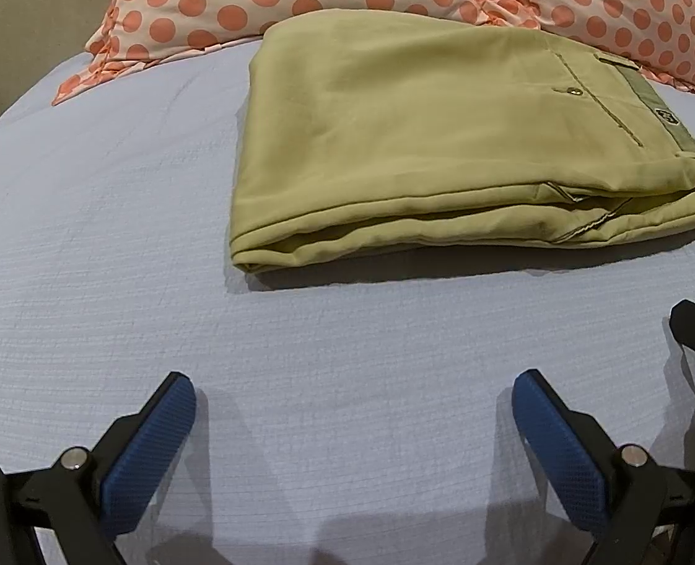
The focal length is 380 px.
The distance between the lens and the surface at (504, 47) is two hundred twenty-two millimetres.
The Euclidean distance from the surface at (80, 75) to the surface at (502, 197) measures four hundred thirty-seven millimetres.
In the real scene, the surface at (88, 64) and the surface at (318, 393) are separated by four hundred eighty-eight millimetres, point to point.
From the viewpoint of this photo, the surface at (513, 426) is one hundred four millimetres away.
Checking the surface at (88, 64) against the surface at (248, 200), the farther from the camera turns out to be the surface at (88, 64).
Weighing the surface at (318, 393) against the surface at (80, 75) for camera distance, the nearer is the surface at (318, 393).
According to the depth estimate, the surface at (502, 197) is one hundred twenty-five millimetres from the camera.
